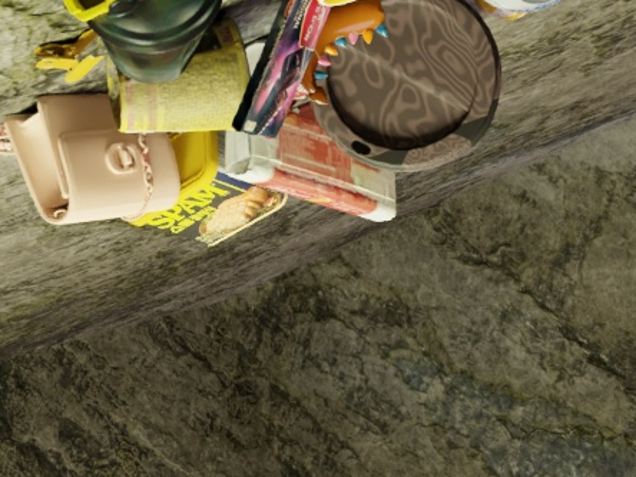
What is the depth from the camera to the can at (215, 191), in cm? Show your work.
Edges: (170, 141), (287, 200)
Physical span across the line of sight: about 13.0 cm
Apparent span = sqrt((287 - 170)^2 + (200 - 141)^2) = 131 px
Focal length: about 1310 px
Distance from the camera = focal length * physical span / apparent span = 1310 * 13.0 / 131 = 130.0 cm
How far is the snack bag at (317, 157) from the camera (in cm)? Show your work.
Edges: (223, 134), (396, 188)
Physical span across the line of sight: about 17.7 cm
Apparent span = sqrt((396 - 223)^2 + (188 - 134)^2) = 181 px
Distance from the camera = focal length * physical span / apparent span = 1310 * 17.7 / 181 = 128.1 cm
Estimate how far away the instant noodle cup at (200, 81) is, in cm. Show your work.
Edges: (109, 76), (250, 75)
Physical span across the line of sight: about 11.8 cm
Apparent span = sqrt((250 - 109)^2 + (76 - 75)^2) = 141 px
Distance from the camera = focal length * physical span / apparent span = 1310 * 11.8 / 141 = 109.6 cm
